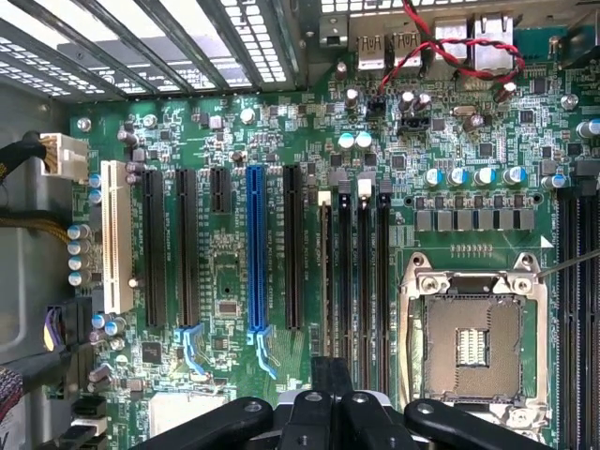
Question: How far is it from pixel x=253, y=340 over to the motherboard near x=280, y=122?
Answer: 12.1 cm

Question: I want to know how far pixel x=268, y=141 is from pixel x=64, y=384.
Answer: 17.4 cm

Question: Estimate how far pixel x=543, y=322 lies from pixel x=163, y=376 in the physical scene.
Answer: 21.6 cm

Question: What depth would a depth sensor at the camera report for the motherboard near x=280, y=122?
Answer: 20.8 cm

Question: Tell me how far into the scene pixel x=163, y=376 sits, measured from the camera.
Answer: 21.9 cm

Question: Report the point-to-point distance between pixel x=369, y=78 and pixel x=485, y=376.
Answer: 17.3 cm

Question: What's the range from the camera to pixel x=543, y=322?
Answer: 19.4 cm

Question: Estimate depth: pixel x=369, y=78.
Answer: 20.0 cm

